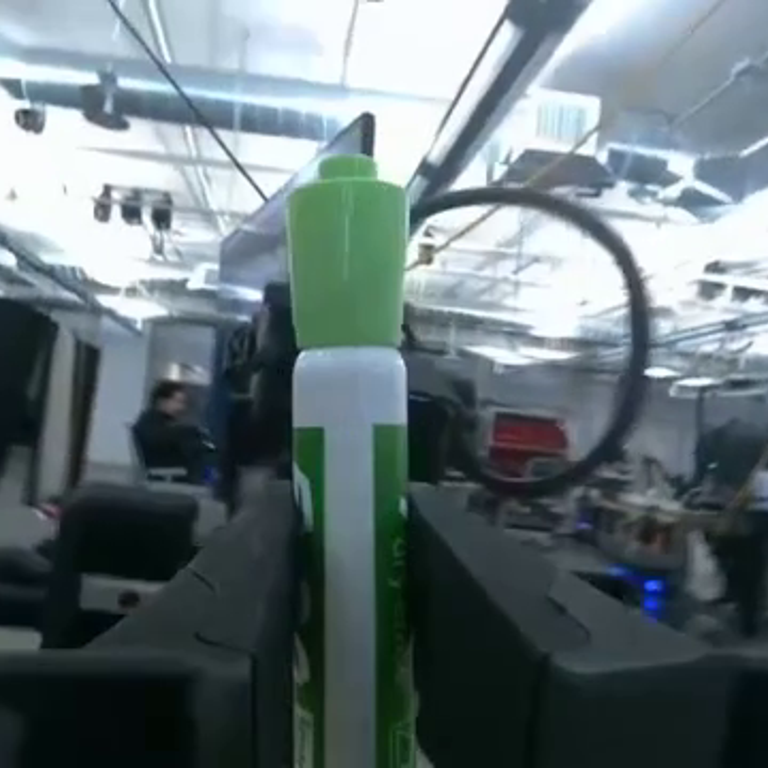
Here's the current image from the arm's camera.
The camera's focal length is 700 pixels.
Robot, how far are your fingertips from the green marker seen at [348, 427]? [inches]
I estimate 0.8 in.

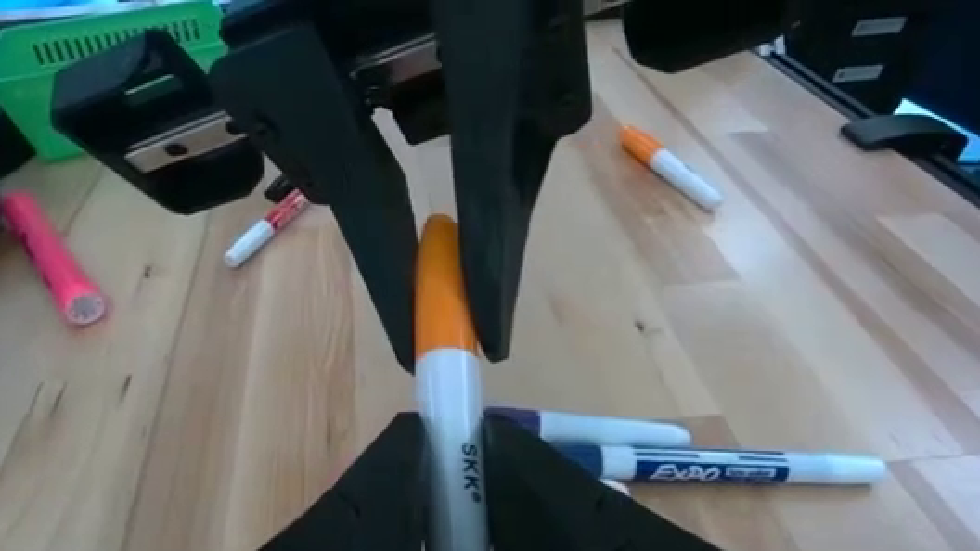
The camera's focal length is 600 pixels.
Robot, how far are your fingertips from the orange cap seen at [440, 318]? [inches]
I estimate 0.9 in.

